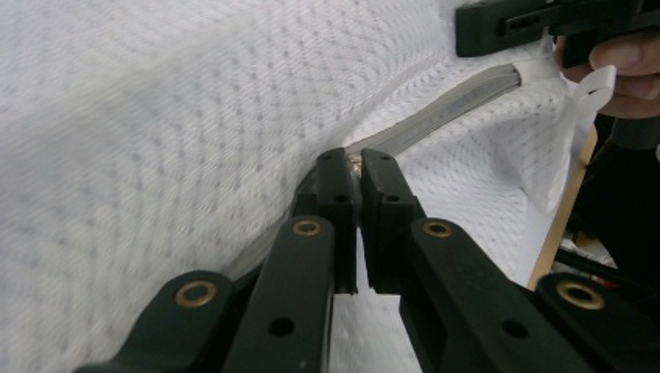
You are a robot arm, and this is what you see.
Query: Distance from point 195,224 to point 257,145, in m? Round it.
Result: 0.03
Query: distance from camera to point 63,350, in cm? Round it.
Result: 8
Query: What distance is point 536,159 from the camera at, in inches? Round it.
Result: 7
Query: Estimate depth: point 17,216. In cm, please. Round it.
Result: 8
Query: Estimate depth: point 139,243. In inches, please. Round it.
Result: 4
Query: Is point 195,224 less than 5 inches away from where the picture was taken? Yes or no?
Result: yes
